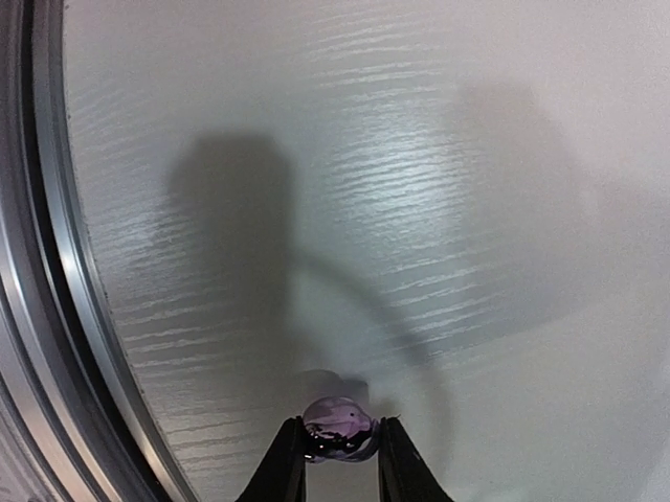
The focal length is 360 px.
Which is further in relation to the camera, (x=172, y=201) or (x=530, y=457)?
(x=530, y=457)

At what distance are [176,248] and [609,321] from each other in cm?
16.5

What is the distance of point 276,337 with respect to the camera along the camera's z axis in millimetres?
109

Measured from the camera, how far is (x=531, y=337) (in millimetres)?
114

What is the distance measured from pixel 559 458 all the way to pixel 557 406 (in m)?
0.036

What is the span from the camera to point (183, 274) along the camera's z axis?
4.10 inches

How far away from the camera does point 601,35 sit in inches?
3.83

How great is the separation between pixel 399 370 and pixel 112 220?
0.107m

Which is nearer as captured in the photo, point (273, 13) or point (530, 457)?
point (273, 13)

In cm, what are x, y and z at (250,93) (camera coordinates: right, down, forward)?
(-2.5, -4.6, 9.7)

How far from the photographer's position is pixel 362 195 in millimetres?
103

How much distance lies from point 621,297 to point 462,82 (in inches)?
4.24

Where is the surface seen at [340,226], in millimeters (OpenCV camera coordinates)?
(1, -7, 104)

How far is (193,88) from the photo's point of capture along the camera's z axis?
0.096 metres

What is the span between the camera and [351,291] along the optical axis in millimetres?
108

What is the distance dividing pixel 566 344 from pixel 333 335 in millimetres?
91

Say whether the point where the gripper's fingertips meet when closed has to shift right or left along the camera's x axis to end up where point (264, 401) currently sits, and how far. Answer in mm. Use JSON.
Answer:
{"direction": "left", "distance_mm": 26}

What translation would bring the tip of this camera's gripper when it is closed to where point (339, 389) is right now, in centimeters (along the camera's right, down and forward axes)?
(0.0, -0.6, 1.9)

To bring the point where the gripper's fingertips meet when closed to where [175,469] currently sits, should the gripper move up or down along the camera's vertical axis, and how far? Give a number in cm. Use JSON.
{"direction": "down", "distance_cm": 4.5}

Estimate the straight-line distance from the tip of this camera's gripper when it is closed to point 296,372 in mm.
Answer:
26

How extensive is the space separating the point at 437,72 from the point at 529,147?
39mm

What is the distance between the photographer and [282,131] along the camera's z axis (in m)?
0.099

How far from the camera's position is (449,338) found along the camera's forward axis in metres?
0.112

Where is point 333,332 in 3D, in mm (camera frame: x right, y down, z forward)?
(-1, 26, 109)
